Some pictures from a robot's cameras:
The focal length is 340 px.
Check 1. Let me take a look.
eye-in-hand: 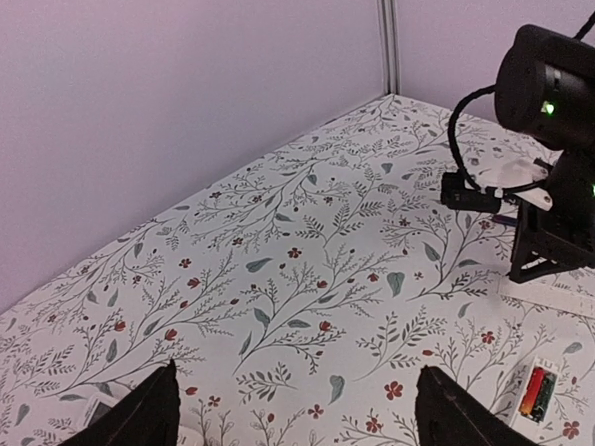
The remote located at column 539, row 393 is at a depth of 0.20 metres.
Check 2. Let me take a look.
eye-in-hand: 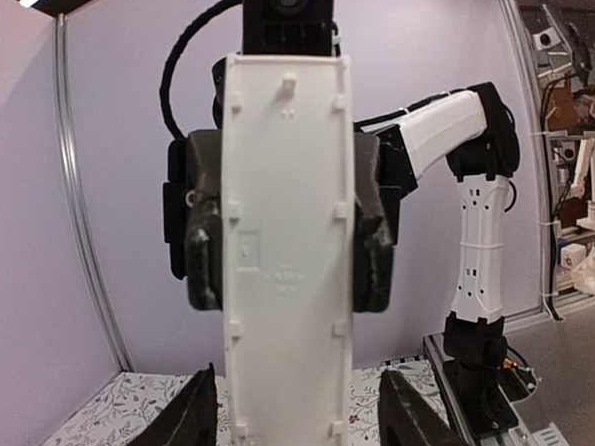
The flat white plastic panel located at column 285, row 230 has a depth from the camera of 0.10 metres.
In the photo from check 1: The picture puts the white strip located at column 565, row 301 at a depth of 0.28 metres.
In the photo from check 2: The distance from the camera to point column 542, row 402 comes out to 0.37 metres.
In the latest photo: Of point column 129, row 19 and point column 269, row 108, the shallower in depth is point column 269, row 108.
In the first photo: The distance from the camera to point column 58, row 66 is 0.34 metres.
